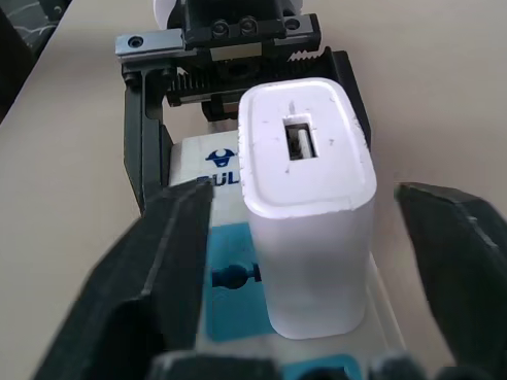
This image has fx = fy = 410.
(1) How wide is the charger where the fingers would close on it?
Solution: 2.5 cm
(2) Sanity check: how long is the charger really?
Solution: 6.4 cm
